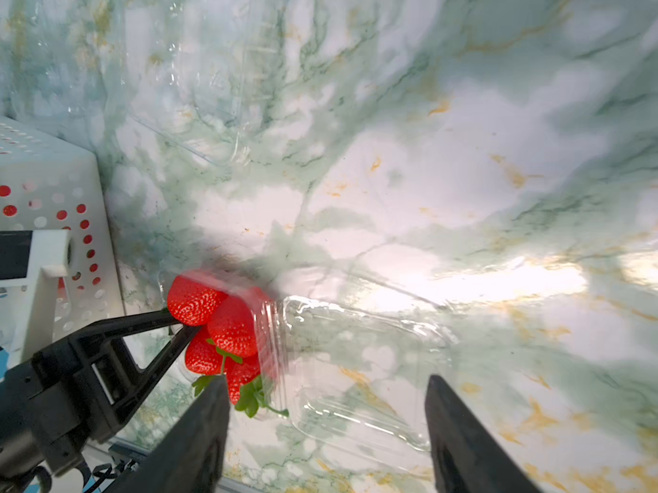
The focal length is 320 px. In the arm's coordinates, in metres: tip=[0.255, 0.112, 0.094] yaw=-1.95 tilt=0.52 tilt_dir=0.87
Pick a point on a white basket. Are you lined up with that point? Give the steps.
White basket: at (7, 142)
Spot straight below the gripper: (394, 272)
Offset right in the picture ≈ -0.316 m
Offset up in the picture ≈ 0.050 m
Picture right, in the arm's axes = (cos(yaw), sin(yaw)) = (cos(-1.95), sin(-1.95)) = (-0.370, -0.929)
Picture up, in the arm's axes = (-sin(yaw), cos(yaw)) = (0.929, -0.370)
Move = offset right * picture right + offset up * picture up = -0.316 * (-0.370, -0.929) + 0.050 * (0.929, -0.370) = (0.163, 0.275) m
New position = tip + move = (0.255, 0.112) + (0.163, 0.275) = (0.418, 0.387) m
Distance to move = sqrt(0.163^2 + 0.275^2) = 0.320 m
Lined up (within 0.02 m)? 0.320 >= 0.02, so no
